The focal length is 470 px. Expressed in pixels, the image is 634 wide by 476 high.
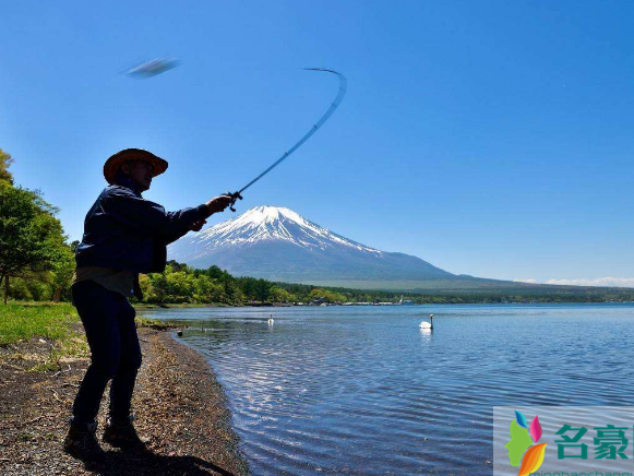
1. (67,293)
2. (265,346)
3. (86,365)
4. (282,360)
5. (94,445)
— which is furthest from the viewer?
(67,293)

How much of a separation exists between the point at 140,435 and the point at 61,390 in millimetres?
2849

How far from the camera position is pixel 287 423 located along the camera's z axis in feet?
24.7

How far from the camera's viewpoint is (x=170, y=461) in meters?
4.46

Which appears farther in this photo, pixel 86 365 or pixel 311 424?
pixel 86 365

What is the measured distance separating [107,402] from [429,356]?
15.4 m

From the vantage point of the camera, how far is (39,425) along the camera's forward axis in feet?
16.4

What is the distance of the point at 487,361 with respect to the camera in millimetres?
17904

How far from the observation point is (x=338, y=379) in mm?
12548

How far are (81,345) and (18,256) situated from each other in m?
22.0

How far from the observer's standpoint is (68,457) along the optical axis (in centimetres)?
410

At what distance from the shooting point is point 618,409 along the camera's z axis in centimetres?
985

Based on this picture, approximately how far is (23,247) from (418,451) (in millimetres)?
32081

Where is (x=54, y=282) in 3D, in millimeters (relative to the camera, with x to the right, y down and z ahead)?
(-28336, 4764, 50345)

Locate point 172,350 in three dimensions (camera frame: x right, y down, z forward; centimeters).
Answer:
(-582, 456, 1896)

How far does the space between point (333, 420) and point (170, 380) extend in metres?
4.24

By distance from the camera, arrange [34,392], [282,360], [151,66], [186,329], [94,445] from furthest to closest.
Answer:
[186,329]
[282,360]
[34,392]
[151,66]
[94,445]

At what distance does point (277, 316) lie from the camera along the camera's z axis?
7746 cm

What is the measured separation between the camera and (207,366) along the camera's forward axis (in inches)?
589

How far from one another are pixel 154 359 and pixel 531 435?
36.9 ft

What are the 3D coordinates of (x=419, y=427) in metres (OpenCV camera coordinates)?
(1.62, 3.01, 7.56)

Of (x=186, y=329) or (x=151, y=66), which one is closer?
(x=151, y=66)
